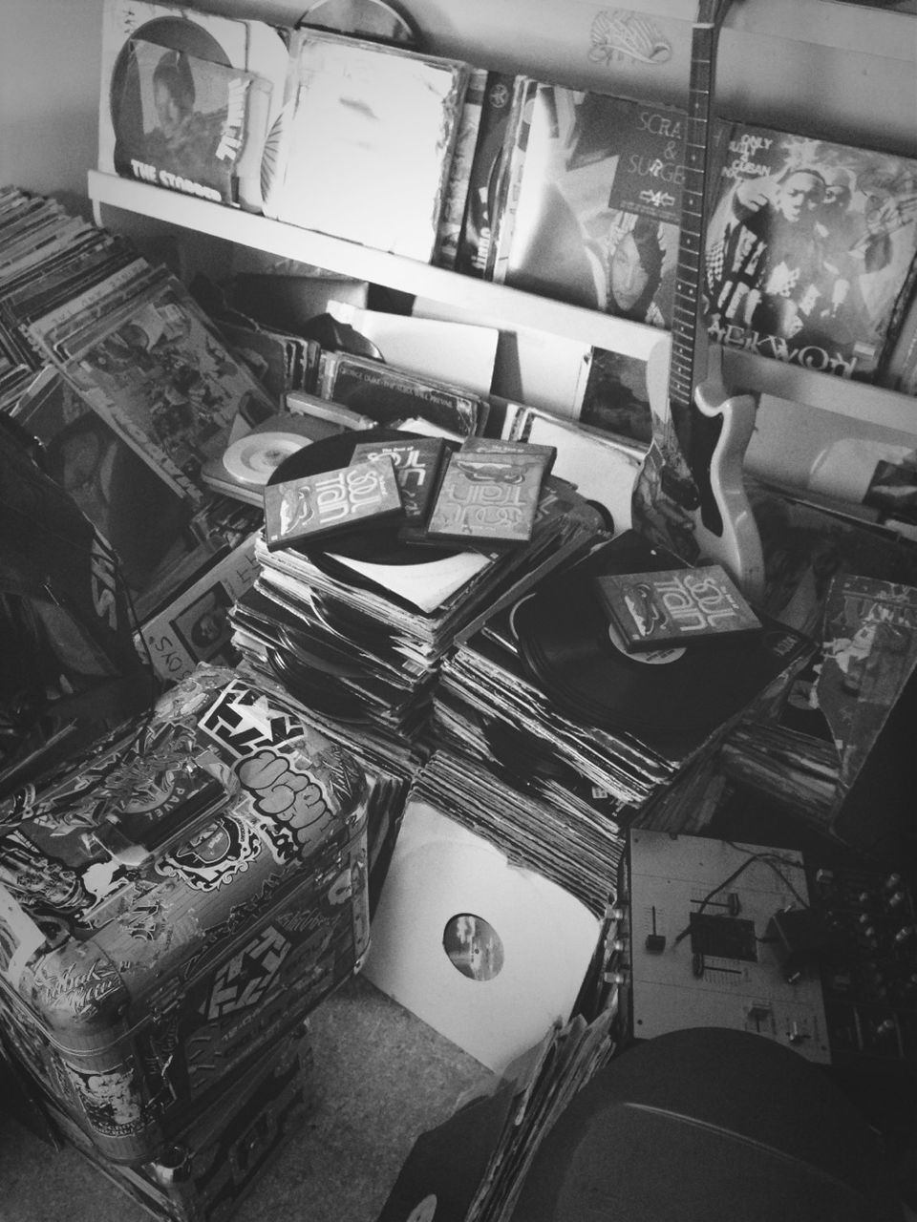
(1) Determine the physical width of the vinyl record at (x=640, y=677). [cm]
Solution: 30.4cm.
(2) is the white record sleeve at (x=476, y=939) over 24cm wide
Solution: Yes.
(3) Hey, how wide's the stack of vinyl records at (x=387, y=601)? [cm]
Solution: 37.9cm.
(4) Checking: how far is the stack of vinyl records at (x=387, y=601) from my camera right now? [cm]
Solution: 170.7cm.
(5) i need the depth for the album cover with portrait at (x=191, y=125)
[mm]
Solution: 2061mm.
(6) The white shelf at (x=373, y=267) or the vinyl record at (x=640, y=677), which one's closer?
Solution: The vinyl record.
